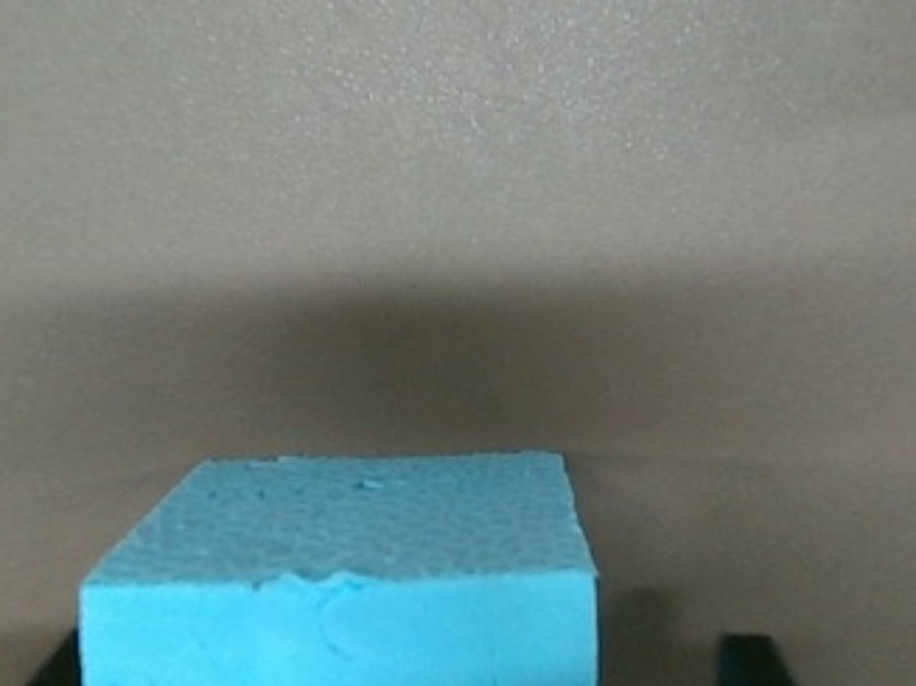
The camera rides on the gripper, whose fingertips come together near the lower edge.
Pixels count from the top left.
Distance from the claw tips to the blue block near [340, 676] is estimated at 5 centimetres.
